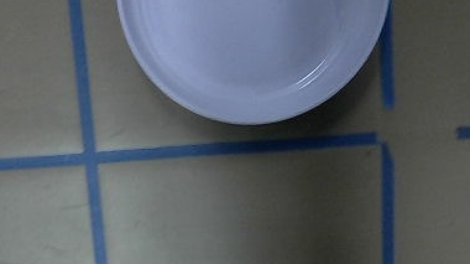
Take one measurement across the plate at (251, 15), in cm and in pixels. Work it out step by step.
Actual size ≈ 19.3 cm
Edges: (121, 19), (382, 19)
Size in the image = 382 − 121 = 261 px
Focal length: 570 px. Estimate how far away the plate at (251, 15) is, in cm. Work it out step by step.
Distance = focal length × actual size ÷ size in the image = 570 × 19.3 ÷ 261 = 42.1 cm
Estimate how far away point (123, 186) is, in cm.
46.6
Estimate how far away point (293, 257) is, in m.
0.478
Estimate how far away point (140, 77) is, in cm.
45.0
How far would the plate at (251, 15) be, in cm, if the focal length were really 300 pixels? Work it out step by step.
Distance = focal length × actual size ÷ size in the image = 300 × 19.3 ÷ 261 = 22.2 cm
